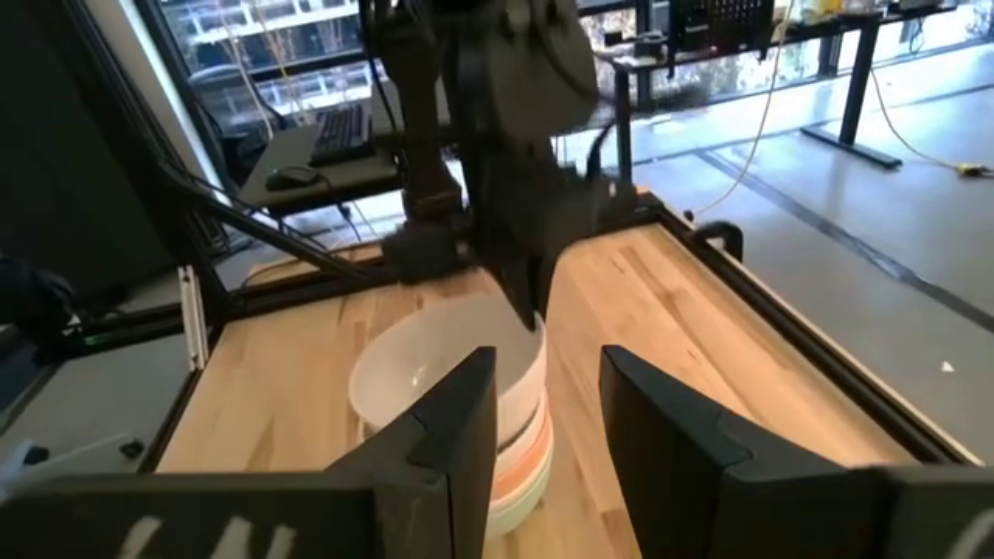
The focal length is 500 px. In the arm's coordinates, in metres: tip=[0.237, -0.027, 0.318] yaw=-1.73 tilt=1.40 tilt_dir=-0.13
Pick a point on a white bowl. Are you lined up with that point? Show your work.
White bowl: pixel (423, 347)
Spot straight below the gripper: below the picture
Offset right in the picture ≈ -0.113 m
Offset up in the picture ≈ 0.270 m
Picture right, in the arm's axes = (cos(yaw), sin(yaw)) = (cos(-1.73), sin(-1.73)) = (-0.159, -0.987)
Picture up, in the arm's axes = (-sin(yaw), cos(yaw)) = (0.987, -0.159)
Move = offset right · picture right + offset up · picture up = -0.113 · (-0.159, -0.987) + 0.270 · (0.987, -0.159) = (0.284, 0.069) m
New position = tip + move = (0.237, -0.027) + (0.284, 0.069) = (0.521, 0.042) m
Distance to move = √(0.284² + 0.069²) = 0.292 m
Lined up (within 0.02 m)? 0.292 ≥ 0.02, so no
